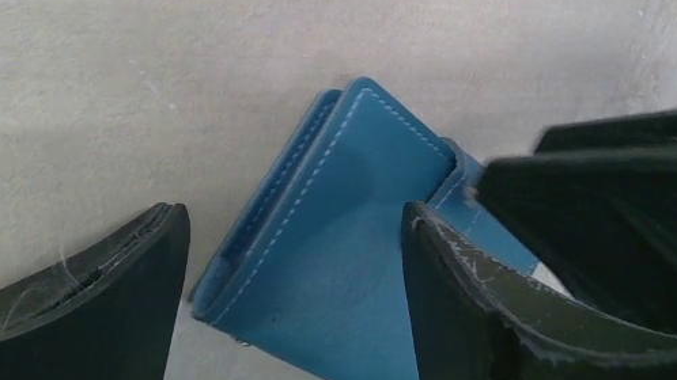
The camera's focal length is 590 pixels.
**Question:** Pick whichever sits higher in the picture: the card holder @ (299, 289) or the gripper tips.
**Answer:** The gripper tips.

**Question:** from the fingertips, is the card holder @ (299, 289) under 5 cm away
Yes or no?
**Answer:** Yes.

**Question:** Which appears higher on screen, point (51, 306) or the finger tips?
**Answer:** The finger tips.

